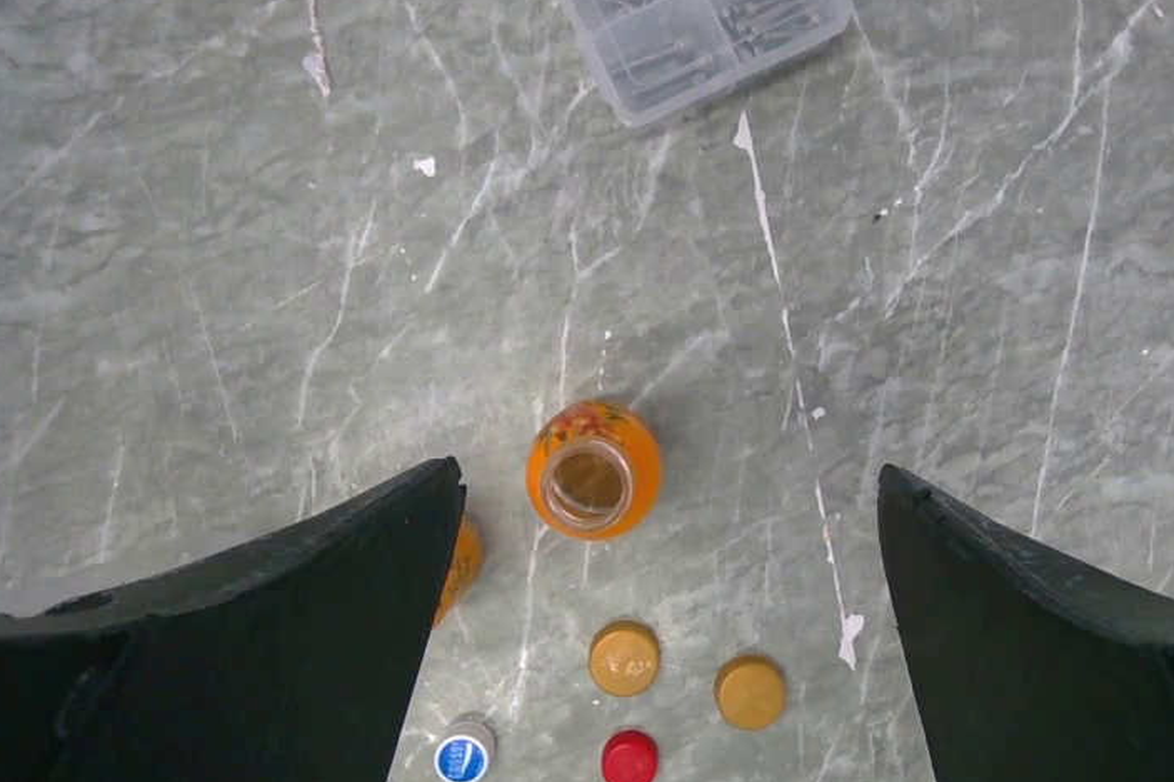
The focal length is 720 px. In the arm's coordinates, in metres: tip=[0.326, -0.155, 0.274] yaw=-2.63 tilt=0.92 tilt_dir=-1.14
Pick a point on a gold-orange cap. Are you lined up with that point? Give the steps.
Gold-orange cap: pixel (622, 644)
Spot straight below the gripper: (646, 445)
Gap right in the picture ≈ -0.011 m
Gap up in the picture ≈ -0.113 m
Picture right, in the arm's axes = (cos(yaw), sin(yaw)) = (cos(-2.63), sin(-2.63)) = (-0.872, -0.490)
Picture up, in the arm's axes = (-sin(yaw), cos(yaw)) = (0.490, -0.872)
Move = gap right × picture right + gap up × picture up = -0.011 × (-0.872, -0.490) + (-0.113) × (0.490, -0.872) = (-0.046, 0.104) m
New position = tip + move = (0.326, -0.155) + (-0.046, 0.104) = (0.280, -0.051) m
Distance to move = √((-0.046)² + 0.104²) = 0.114 m
Lined up (within 0.02 m)? 0.114 ≥ 0.02, so no
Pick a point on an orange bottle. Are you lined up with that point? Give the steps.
Orange bottle: pixel (592, 461)
Spot straight below the gripper: (646, 445)
Gap right in the picture ≈ -0.023 m
Gap up in the picture ≈ -0.006 m
Picture right, in the arm's axes = (cos(yaw), sin(yaw)) = (cos(-2.63), sin(-2.63)) = (-0.872, -0.490)
Picture up, in the arm's axes = (-sin(yaw), cos(yaw)) = (0.490, -0.872)
Move = gap right × picture right + gap up × picture up = -0.023 × (-0.872, -0.490) + (-0.006) × (0.490, -0.872) = (0.017, 0.017) m
New position = tip + move = (0.326, -0.155) + (0.017, 0.017) = (0.343, -0.138) m
Distance to move = √(0.017² + 0.017²) = 0.024 m
Lined up (within 0.02 m)? 0.024 ≥ 0.02, so no
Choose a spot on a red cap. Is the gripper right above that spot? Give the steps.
Red cap: pixel (632, 752)
Spot straight below the gripper: (646, 445)
Gap right in the picture ≈ -0.004 m
Gap up in the picture ≈ -0.175 m
Picture right, in the arm's axes = (cos(yaw), sin(yaw)) = (cos(-2.63), sin(-2.63)) = (-0.872, -0.490)
Picture up, in the arm's axes = (-sin(yaw), cos(yaw)) = (0.490, -0.872)
Move = gap right × picture right + gap up × picture up = -0.004 × (-0.872, -0.490) + (-0.175) × (0.490, -0.872) = (-0.082, 0.155) m
New position = tip + move = (0.326, -0.155) + (-0.082, 0.155) = (0.244, 0.000) m
Distance to move = √((-0.082)² + 0.155²) = 0.175 m
Lined up (within 0.02 m)? 0.175 ≥ 0.02, so no
